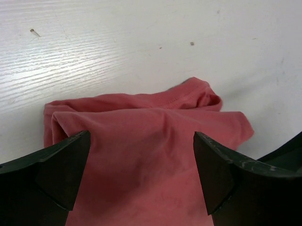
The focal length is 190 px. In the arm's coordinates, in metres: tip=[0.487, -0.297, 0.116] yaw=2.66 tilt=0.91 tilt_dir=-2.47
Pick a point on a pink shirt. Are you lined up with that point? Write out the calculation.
Pink shirt: pixel (146, 160)
Where the gripper would land, going straight down: (123, 128)
Error right in the image ≈ 0.026 m
Error up in the image ≈ -0.037 m
Image right, in the arm's axes = (cos(yaw), sin(yaw)) = (cos(2.66), sin(2.66)) = (-0.886, 0.463)
Image up, in the arm's axes = (-sin(yaw), cos(yaw)) = (-0.463, -0.886)
Move = error right · image right + error up · image up = 0.026 · (-0.886, 0.463) + (-0.037) · (-0.463, -0.886) = (-0.006, 0.045) m
Goal = tip + move = (0.487, -0.297) + (-0.006, 0.045) = (0.481, -0.252) m
Length of the move = √((-0.006)² + 0.045²) = 0.045 m
Lined up (within 0.02 m)? 0.045 ≥ 0.02, so no
